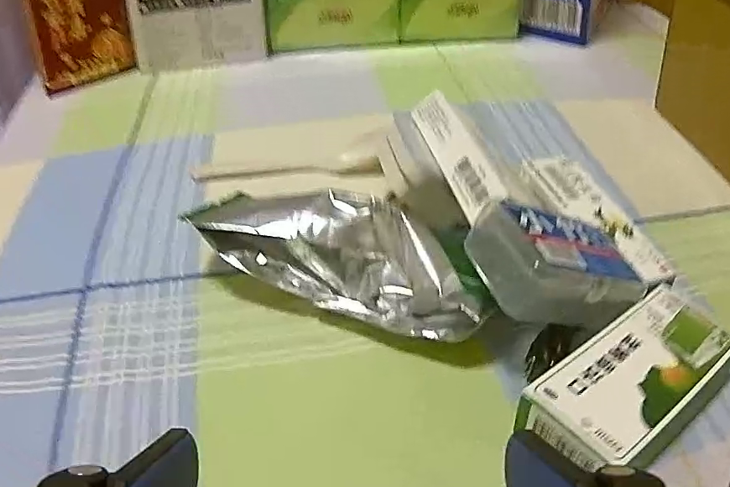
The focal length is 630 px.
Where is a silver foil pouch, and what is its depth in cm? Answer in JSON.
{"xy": [341, 259], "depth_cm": 32.8}
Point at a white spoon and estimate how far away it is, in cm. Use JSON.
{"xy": [283, 166], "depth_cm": 43.8}
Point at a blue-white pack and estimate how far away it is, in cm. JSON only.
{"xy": [551, 259], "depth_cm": 26.0}
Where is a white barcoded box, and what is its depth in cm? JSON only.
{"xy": [451, 149], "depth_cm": 34.8}
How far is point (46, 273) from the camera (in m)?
0.36
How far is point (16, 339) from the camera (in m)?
0.32
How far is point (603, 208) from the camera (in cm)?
35.5
